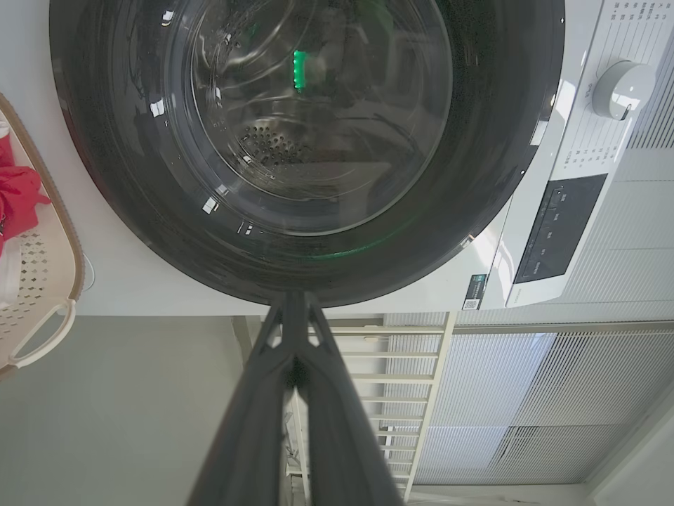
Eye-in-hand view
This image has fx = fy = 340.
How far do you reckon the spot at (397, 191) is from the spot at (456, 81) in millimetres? approx 133 millimetres
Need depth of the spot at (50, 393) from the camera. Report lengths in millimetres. It's about 518 millimetres away.
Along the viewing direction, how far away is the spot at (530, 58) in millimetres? Roughly 339 millimetres.
